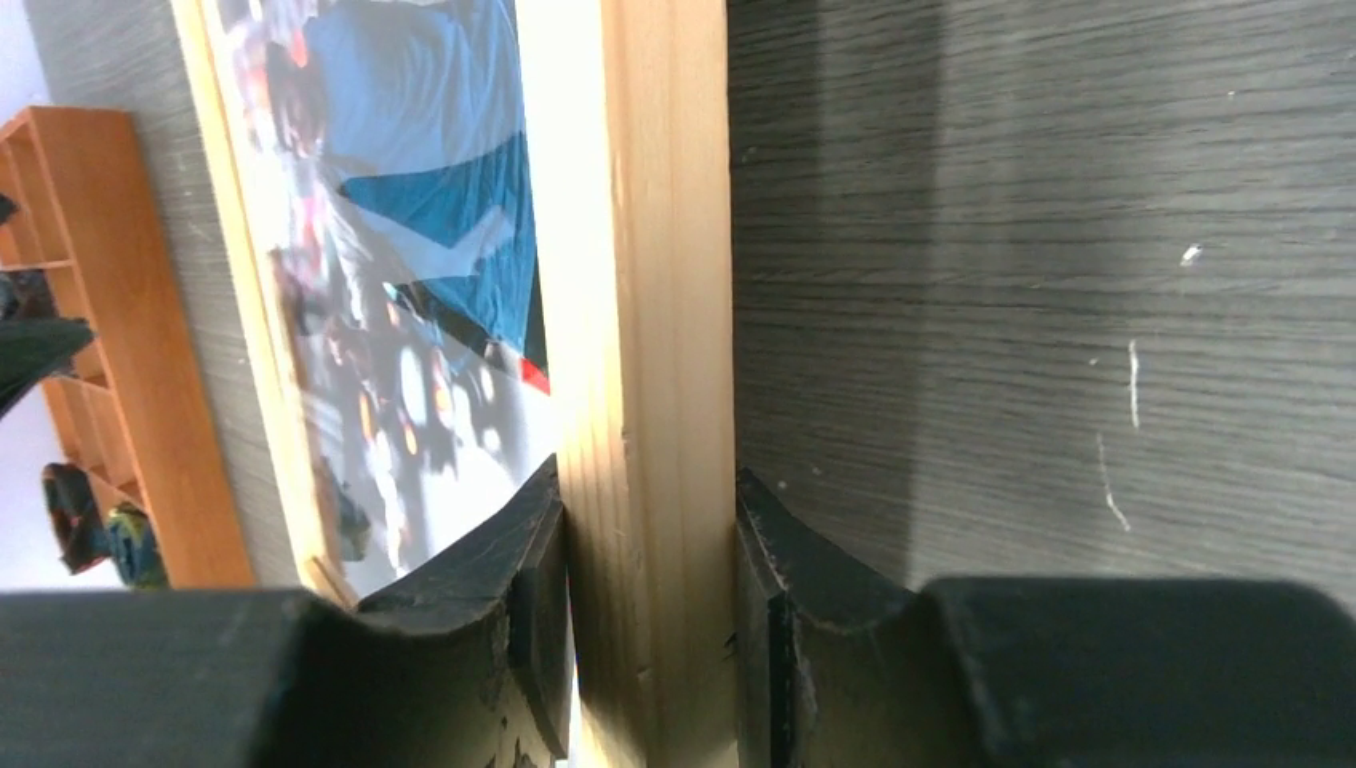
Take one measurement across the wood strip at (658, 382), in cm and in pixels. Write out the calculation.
Actual span ≈ 2.9 cm
Edge pixels: (552, 385), (731, 381)
Span in the image = √((731 − 552)² + (385 − 381)²) = 179 px
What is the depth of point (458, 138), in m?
0.22
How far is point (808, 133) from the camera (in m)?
0.16
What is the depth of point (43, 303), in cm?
47.7
